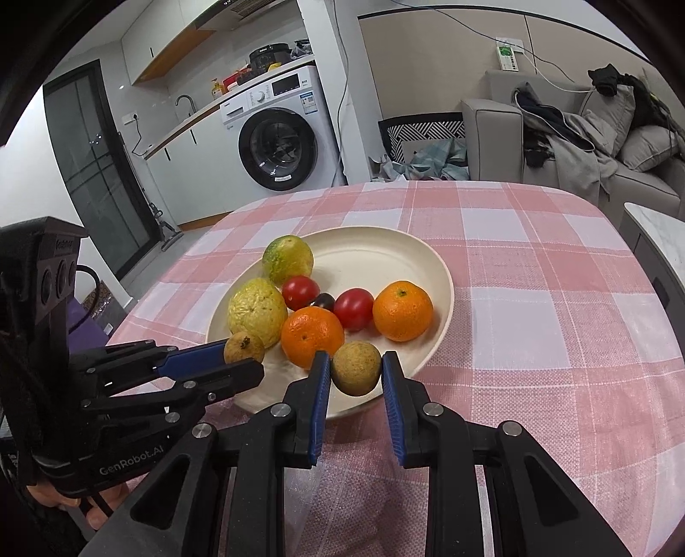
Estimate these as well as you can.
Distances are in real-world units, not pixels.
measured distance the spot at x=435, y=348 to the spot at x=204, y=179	2023 millimeters
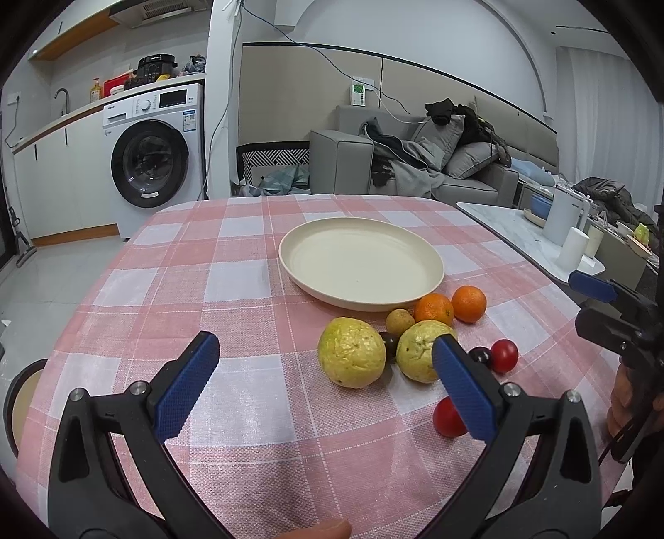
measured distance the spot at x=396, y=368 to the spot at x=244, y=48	1965 millimeters
